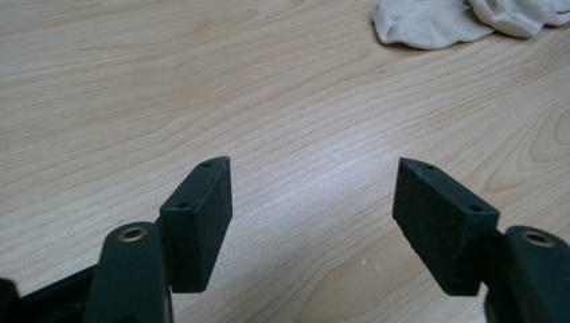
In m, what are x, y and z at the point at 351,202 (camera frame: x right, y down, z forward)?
(0.035, 0.021, 0.153)

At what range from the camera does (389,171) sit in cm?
16.7

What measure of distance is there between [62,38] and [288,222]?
0.214 metres

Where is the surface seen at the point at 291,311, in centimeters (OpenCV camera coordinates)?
(0.2, 6.3, 12.2)

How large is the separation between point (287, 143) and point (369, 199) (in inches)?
2.21

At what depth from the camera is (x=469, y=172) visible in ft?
0.560

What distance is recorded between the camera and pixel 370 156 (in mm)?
172

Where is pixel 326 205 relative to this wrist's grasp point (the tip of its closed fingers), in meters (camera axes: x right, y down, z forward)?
(0.011, 0.015, 0.038)

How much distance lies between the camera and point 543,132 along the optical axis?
19.4 cm

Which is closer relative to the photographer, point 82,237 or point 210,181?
point 210,181

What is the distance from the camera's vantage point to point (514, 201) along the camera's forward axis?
16.2cm

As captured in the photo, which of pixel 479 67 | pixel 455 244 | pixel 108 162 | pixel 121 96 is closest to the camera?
pixel 455 244

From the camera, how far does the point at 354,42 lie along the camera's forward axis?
0.782 ft

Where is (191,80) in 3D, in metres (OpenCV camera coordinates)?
(-0.063, -0.055, 0.197)

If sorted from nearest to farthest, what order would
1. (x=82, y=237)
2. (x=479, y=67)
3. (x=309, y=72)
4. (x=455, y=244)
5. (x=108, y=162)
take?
(x=455, y=244) < (x=82, y=237) < (x=108, y=162) < (x=309, y=72) < (x=479, y=67)

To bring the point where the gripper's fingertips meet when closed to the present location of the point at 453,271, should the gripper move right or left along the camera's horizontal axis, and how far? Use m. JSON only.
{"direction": "right", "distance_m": 0.032}

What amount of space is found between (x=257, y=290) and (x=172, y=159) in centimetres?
8.3

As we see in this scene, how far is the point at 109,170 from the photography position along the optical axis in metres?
0.153

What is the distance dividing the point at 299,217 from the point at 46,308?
4.09 inches

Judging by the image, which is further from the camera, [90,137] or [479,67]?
[479,67]

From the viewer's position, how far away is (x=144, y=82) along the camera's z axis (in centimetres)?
19.2

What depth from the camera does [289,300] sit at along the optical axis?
124 mm

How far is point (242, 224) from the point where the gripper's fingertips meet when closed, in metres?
0.047

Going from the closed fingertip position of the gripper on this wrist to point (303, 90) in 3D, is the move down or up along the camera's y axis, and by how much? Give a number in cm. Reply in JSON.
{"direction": "up", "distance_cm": 5.6}

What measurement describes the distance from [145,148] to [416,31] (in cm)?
22.3

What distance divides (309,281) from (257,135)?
0.285ft
